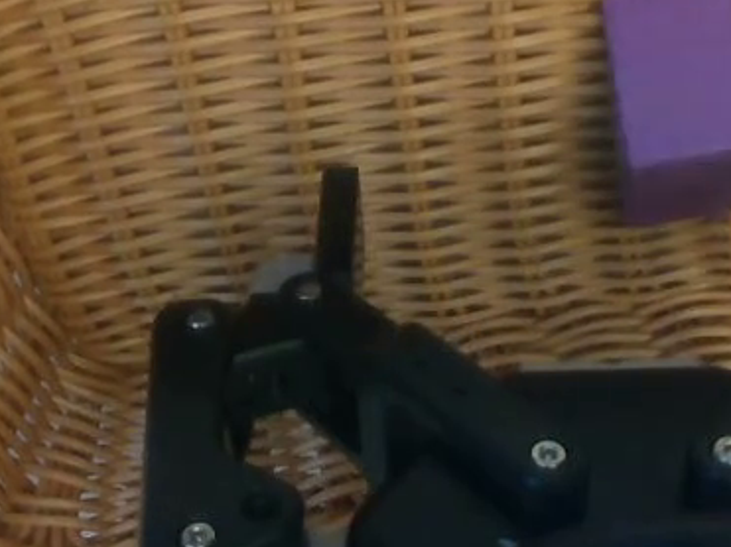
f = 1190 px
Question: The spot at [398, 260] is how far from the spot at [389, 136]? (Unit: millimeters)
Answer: around 33 mm

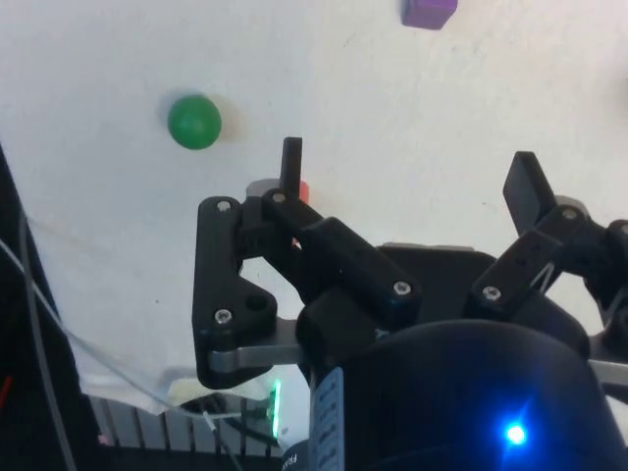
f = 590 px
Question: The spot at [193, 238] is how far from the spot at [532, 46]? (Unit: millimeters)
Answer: around 366 mm

